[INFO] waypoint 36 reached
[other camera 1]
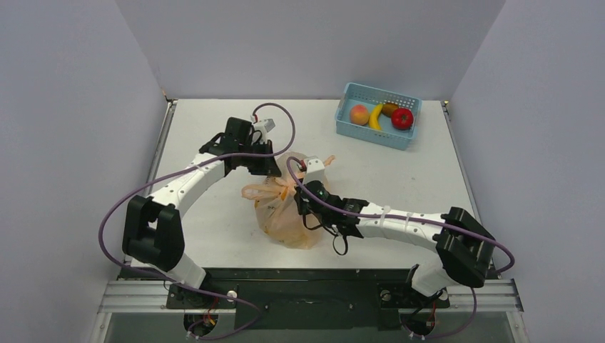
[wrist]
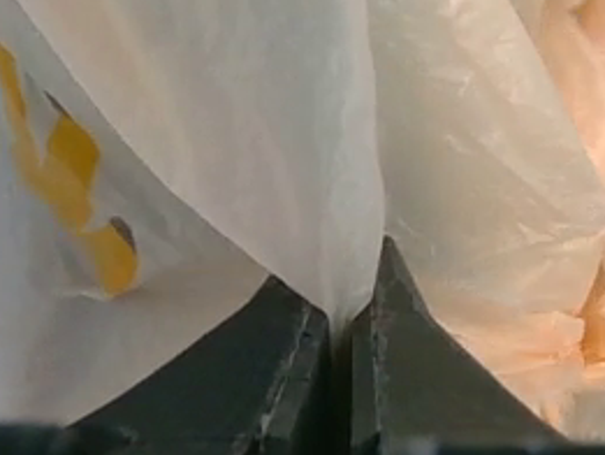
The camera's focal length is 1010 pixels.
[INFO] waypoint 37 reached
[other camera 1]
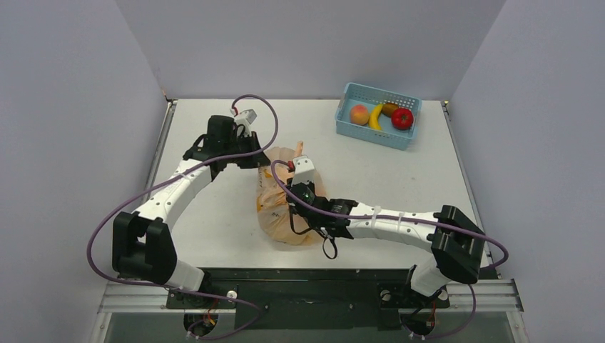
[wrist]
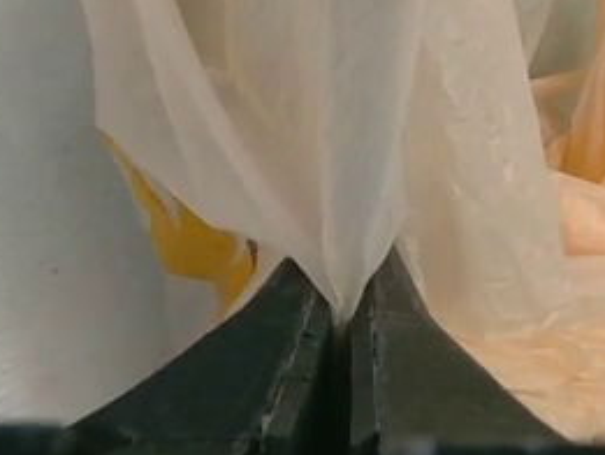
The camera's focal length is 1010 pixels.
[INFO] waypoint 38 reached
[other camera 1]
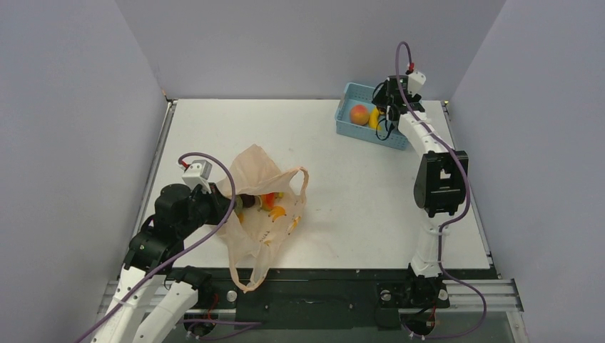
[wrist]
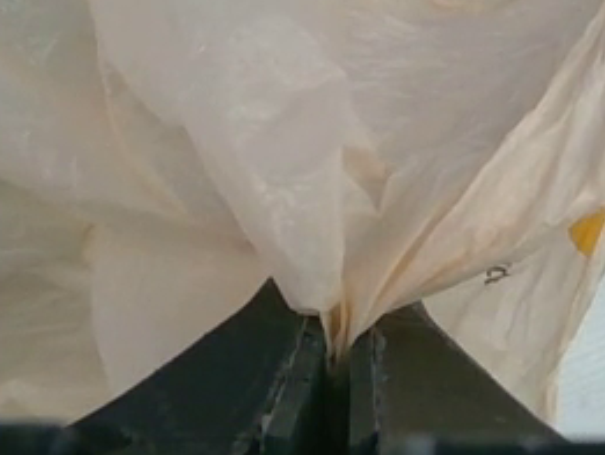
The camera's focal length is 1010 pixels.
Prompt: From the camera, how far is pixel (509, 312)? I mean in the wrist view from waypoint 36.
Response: Approximately 160 millimetres.

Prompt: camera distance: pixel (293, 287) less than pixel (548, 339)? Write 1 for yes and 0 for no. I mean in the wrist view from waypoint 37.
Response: 1

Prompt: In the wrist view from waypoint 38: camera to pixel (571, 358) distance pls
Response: Approximately 407 millimetres.

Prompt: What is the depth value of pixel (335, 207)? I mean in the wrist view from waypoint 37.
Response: Approximately 133 millimetres.

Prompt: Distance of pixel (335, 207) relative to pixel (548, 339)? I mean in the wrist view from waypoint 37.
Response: Approximately 49 millimetres.

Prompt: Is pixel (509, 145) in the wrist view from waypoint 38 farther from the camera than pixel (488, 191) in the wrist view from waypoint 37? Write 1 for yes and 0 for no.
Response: 0

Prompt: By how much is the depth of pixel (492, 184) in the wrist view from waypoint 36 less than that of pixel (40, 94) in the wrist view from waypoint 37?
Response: 142 millimetres.

